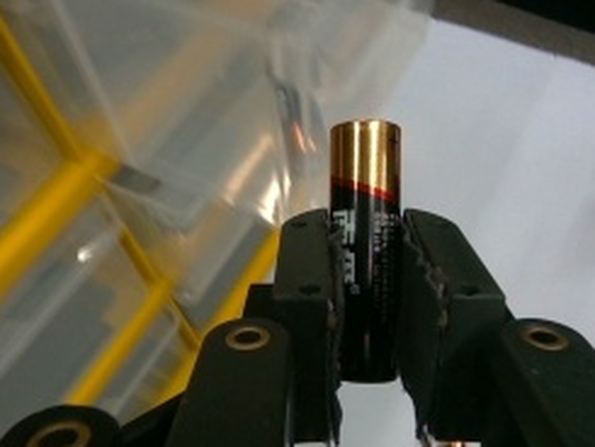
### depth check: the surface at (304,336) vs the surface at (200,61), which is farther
The surface at (200,61)

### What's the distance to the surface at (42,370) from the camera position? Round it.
9 inches

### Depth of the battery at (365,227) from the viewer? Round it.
4 inches

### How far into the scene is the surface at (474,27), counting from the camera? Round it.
52 inches

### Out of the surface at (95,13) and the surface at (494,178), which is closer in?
The surface at (95,13)

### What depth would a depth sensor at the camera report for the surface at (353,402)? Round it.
14 inches

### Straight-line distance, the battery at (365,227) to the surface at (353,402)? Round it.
11 inches

